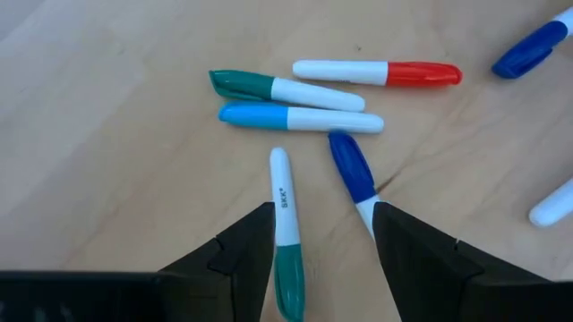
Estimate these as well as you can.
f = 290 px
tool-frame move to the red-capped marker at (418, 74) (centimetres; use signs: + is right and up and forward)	+6, +5, +6
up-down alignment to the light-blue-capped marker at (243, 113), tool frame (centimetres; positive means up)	+3
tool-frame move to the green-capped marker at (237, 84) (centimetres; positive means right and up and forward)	-4, +4, +7
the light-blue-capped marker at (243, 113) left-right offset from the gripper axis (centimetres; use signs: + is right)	-3
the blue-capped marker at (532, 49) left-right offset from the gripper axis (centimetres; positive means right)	+12
